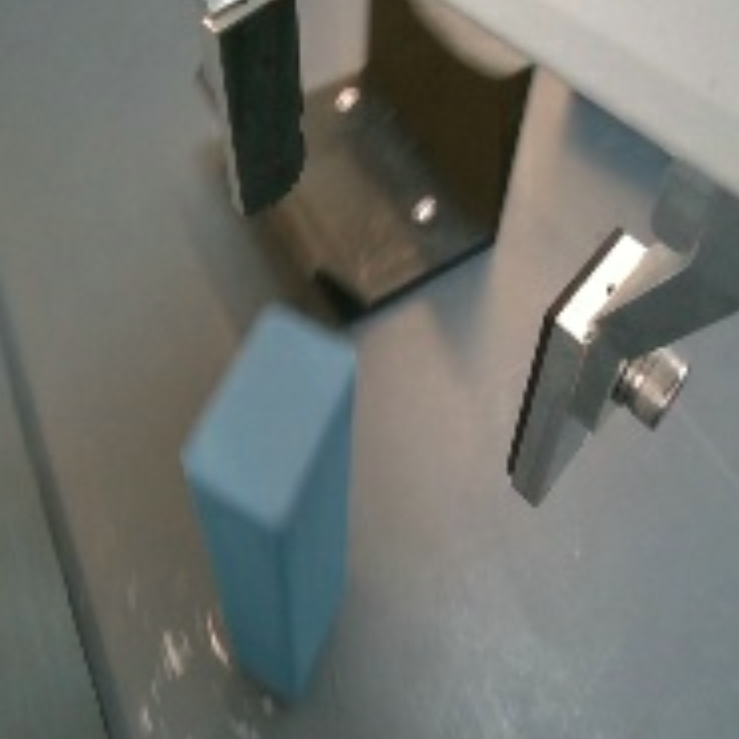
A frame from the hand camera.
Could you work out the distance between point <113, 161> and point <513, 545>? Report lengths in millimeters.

They're about 253 millimeters apart.

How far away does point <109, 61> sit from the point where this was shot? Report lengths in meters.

Estimated at 0.375 meters.

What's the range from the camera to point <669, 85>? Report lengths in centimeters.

Maybe 6.7 centimeters.

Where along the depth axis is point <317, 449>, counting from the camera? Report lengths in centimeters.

That's 14.1 centimeters.

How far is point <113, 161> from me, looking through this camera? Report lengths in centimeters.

Depth: 33.5 centimeters.

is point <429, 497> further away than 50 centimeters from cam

no

